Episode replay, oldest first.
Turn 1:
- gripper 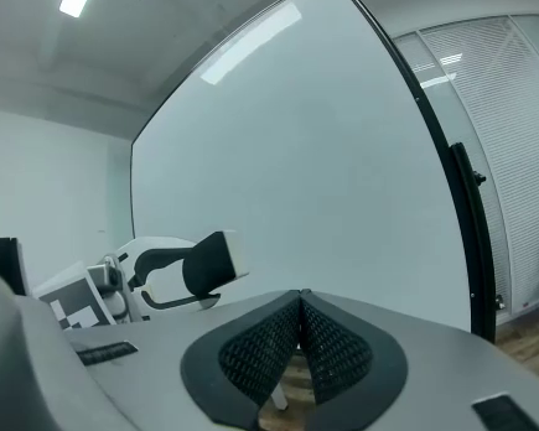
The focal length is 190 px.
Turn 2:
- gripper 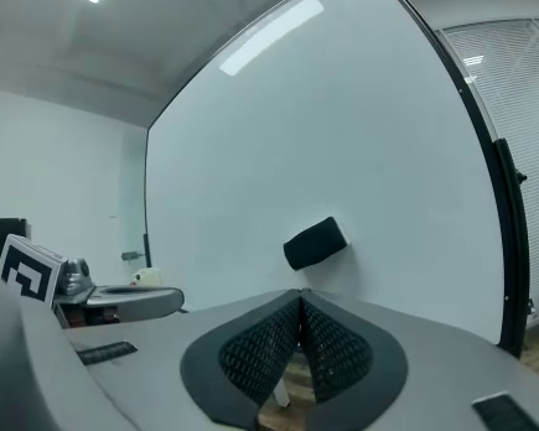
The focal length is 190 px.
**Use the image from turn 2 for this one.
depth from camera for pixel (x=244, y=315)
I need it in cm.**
8 centimeters.

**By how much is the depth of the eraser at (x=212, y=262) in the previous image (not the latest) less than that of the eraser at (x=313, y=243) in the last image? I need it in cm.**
8 centimeters.

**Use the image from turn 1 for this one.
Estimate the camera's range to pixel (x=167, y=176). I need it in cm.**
62 centimeters.

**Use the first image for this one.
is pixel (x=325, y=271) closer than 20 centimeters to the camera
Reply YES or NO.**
NO.

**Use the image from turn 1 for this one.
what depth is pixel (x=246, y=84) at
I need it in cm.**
40 centimeters.

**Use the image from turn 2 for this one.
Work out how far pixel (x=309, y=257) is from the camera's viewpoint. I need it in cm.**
29 centimeters.

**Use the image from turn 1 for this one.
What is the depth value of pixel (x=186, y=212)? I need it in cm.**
55 centimeters.

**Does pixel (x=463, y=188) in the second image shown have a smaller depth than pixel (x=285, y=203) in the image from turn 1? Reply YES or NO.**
YES.

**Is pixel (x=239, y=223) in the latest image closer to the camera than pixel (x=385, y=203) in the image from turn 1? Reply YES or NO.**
NO.

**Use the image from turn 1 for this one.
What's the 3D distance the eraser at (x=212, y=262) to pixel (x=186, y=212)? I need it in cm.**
40 centimeters.

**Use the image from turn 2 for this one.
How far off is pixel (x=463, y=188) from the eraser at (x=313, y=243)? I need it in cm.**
23 centimeters.

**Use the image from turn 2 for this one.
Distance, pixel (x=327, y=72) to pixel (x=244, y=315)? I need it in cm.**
39 centimeters.

